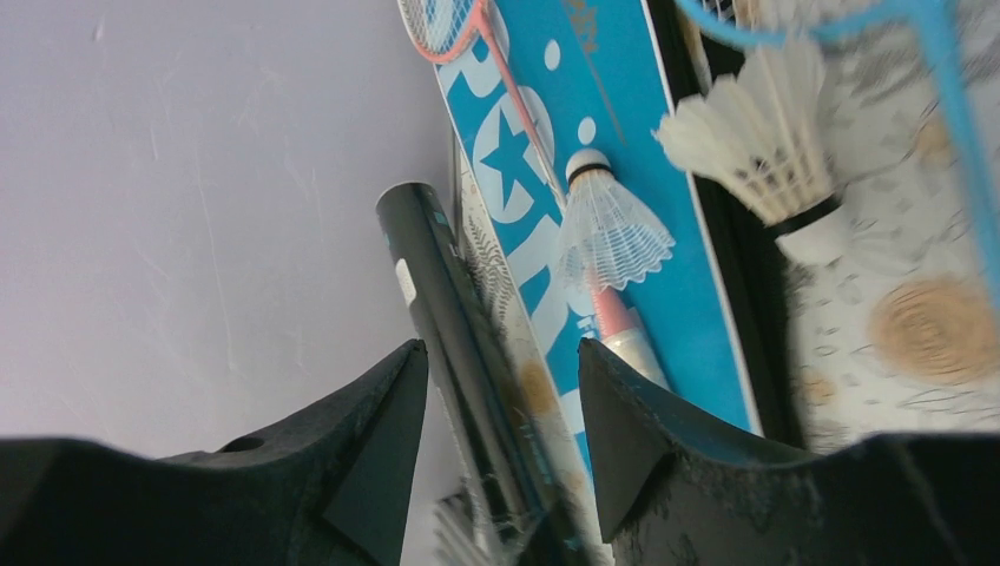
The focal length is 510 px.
- Poking the dark tube at 438,271 so it drifts away from the feather shuttle at 755,142: left or right side, as the camera sees it?
- right
- Counting items across the picture from one side, which side, right or left, should you count from for the dark tube at 438,271 to be counted after the feather shuttle at 755,142?
- right
- If they were matching objects, which would take up fewer pixels in this wrist-camera shot, the dark tube at 438,271 or the feather shuttle at 755,142?
- the dark tube
- Dragging both straight at the camera, does the dark tube at 438,271 reach it after the feather shuttle at 755,142?
- yes
